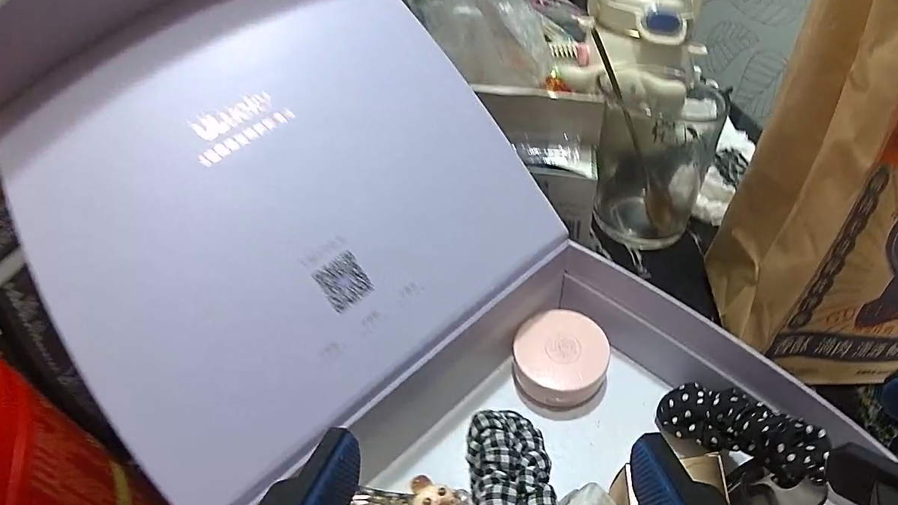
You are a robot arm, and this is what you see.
Give an estimate of the distance between the pink round compact at pixel column 561, row 350 and the black-and-white checked scrunchie at pixel column 490, row 442. In millimeters, please. Answer: Approx. 68 mm
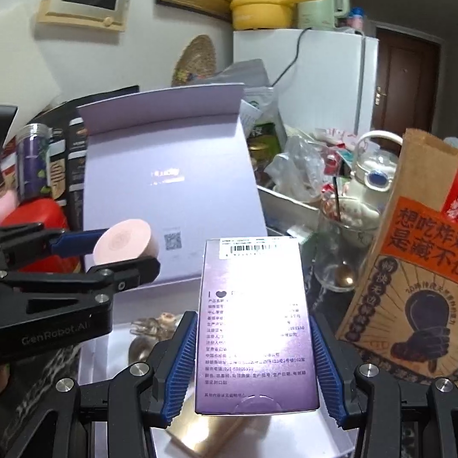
Give an estimate of the distance between the purple carton at pixel column 254, row 357 and the white fridge at pixel column 328, row 89. In millimeters, please. Answer: Approx. 900 mm
